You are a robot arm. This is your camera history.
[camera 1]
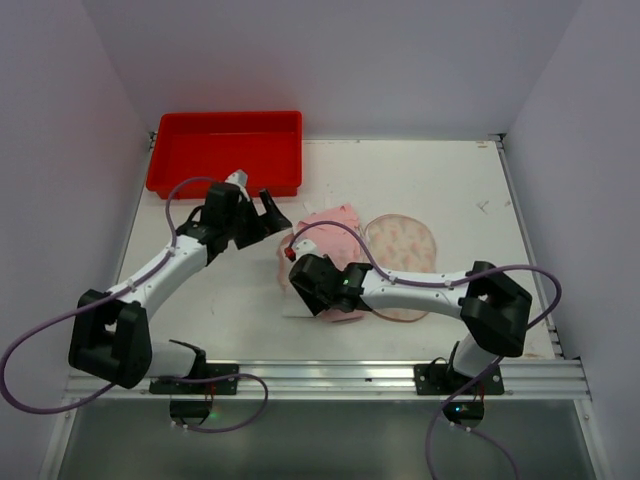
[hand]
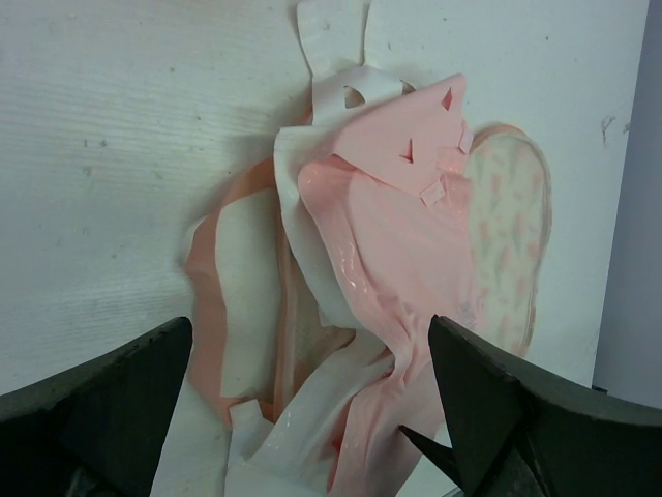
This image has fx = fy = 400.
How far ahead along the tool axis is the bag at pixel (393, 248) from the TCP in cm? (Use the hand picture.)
About 9.5 centimetres.

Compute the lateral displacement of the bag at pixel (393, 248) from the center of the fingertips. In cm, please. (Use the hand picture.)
Right by 4.5 centimetres.

